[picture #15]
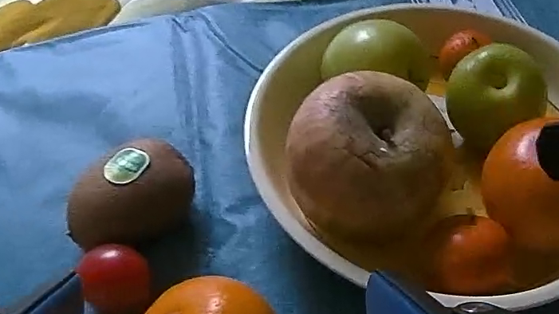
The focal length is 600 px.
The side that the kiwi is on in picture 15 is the left.
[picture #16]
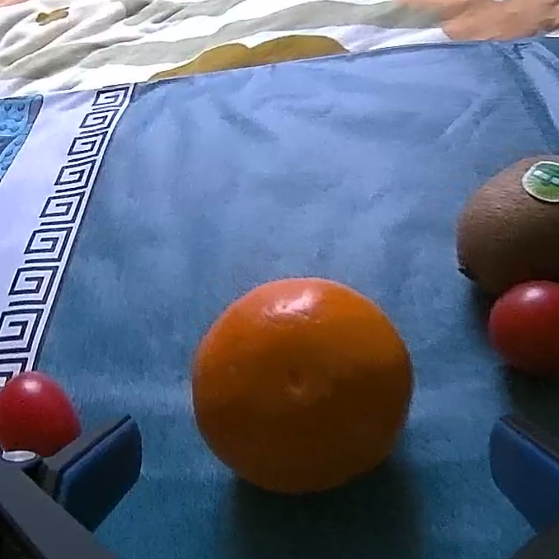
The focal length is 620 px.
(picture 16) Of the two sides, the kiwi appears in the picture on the right.
